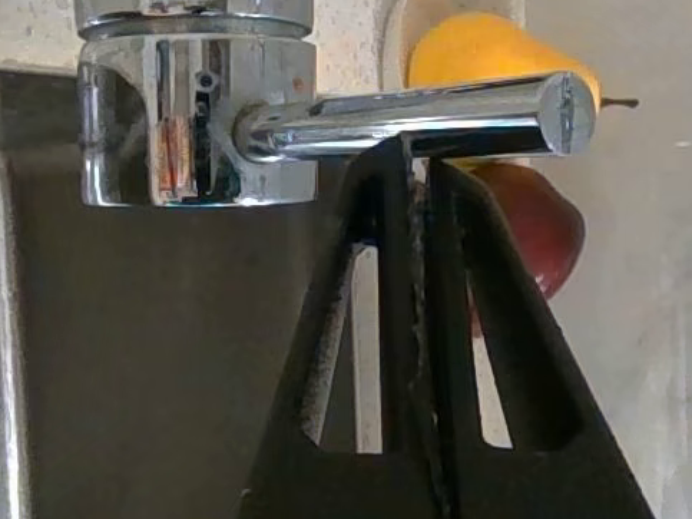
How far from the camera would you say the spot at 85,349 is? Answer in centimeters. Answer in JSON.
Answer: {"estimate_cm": 53.3}
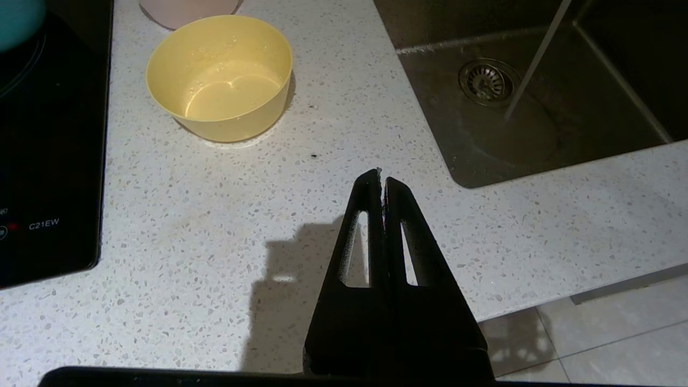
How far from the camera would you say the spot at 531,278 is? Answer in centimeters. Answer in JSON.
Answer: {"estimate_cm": 26.4}
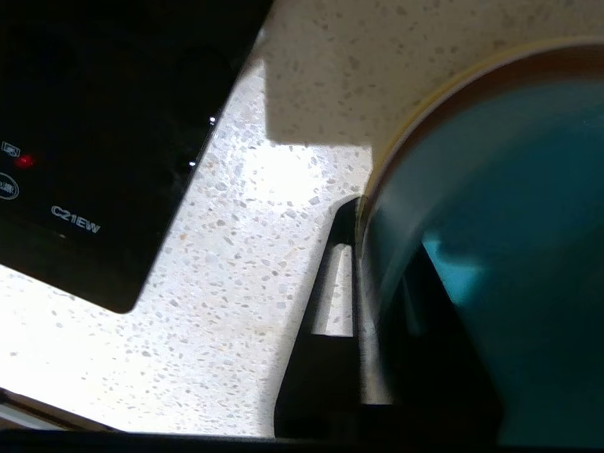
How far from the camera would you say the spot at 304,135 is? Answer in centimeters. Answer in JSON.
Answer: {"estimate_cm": 17.9}
